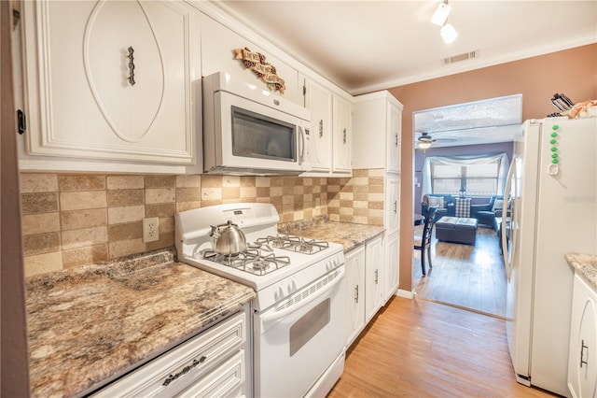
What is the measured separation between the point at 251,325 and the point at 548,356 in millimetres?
1886

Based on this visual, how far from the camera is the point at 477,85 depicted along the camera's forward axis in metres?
2.37

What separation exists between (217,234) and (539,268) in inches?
76.7

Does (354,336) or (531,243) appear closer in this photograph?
(531,243)

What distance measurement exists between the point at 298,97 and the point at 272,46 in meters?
0.36

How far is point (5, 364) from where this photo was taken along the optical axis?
366 millimetres

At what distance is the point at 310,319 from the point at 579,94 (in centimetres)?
265

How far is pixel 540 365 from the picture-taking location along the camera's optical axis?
160cm

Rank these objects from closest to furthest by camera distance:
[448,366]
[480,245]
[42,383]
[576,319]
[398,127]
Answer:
[42,383]
[576,319]
[448,366]
[398,127]
[480,245]

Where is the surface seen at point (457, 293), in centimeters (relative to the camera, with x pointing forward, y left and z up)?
(295, -185, -110)

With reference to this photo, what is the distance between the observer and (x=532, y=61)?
7.04 ft

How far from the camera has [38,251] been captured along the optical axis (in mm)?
987

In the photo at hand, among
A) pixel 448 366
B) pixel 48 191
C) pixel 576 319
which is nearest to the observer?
pixel 48 191

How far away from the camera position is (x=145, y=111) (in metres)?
1.00

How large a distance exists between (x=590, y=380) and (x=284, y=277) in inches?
61.7

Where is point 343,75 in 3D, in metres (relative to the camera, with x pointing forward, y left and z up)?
(2.62, -0.47, 1.27)

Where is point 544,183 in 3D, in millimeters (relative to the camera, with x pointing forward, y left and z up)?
(1533, -1483, 93)

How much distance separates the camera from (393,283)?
2.72 metres

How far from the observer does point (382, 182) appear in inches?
96.1

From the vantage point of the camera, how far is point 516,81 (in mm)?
2209

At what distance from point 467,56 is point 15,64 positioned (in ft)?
9.45

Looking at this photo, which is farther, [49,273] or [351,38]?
[351,38]

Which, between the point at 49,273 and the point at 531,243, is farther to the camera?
the point at 531,243
